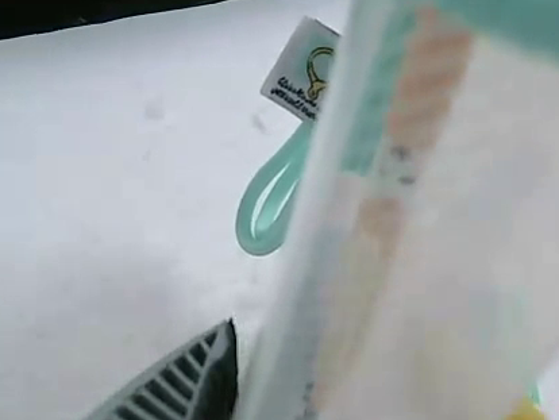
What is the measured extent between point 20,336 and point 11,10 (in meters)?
0.411

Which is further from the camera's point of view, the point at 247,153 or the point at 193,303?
the point at 247,153

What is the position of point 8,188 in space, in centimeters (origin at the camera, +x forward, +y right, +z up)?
(31.9, -14.2, 1.1)

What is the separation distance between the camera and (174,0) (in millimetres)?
602

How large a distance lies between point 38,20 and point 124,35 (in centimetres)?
20.6

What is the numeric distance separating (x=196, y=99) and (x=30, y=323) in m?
0.169

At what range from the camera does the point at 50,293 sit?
0.894 feet

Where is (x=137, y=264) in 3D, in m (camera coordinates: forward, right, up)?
(0.284, -0.066, -0.025)

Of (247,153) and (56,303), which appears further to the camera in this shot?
(247,153)

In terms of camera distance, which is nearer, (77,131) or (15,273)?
(15,273)

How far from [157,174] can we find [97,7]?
32.8 centimetres

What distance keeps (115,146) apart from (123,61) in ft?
0.279

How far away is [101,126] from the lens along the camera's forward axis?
35.4 centimetres

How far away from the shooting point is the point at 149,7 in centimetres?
59.8

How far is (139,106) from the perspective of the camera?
1.204ft

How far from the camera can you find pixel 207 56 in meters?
0.402

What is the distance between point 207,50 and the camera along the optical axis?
40.7cm

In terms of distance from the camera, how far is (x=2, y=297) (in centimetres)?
27.2

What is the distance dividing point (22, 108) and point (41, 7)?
9.78 inches

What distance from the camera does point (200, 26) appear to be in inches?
16.87

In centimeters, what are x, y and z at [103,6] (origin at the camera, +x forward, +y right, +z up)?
(58.4, -16.8, 19.4)
